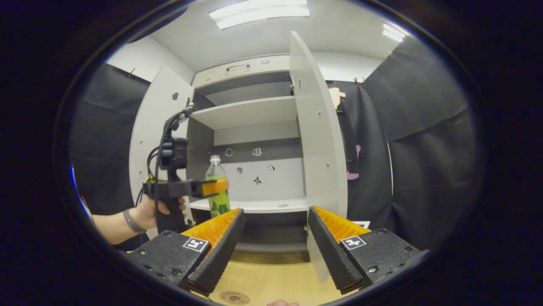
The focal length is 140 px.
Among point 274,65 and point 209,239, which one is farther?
point 274,65

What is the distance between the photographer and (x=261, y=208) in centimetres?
44.9

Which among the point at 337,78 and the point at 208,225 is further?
the point at 337,78

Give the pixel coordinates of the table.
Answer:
(271, 272)

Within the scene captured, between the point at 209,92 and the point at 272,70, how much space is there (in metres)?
0.332

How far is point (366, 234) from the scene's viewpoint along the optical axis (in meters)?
0.066

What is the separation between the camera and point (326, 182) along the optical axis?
20.2 cm

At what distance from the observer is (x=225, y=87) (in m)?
0.537

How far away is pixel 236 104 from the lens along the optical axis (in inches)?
18.74

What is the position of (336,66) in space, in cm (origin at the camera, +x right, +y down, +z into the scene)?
(69.2, -110.5, 103.4)

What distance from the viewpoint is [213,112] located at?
0.510 metres

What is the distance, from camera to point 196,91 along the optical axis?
0.509m

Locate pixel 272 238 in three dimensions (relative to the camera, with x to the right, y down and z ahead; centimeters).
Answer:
(0.2, 45.4, 55.0)

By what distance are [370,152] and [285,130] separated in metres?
0.683

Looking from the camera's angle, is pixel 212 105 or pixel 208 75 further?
pixel 212 105

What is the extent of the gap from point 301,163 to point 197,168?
51.3cm

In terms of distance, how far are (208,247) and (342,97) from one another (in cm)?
122.2

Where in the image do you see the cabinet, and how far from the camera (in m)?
[250, 114], 0.588 m

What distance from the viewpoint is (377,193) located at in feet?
2.528
